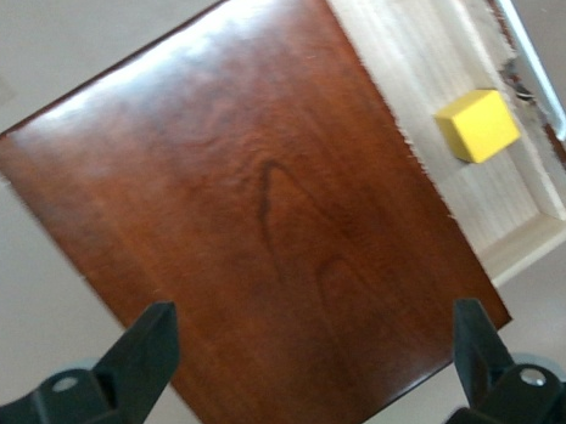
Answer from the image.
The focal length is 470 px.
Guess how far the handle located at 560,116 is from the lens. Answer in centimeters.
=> Roughly 45.7 centimeters
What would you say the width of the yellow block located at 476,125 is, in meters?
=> Roughly 0.062 meters
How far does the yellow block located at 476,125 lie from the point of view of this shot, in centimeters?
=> Roughly 41.8 centimeters
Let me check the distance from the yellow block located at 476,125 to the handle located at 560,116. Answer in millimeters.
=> Roughly 102 millimeters
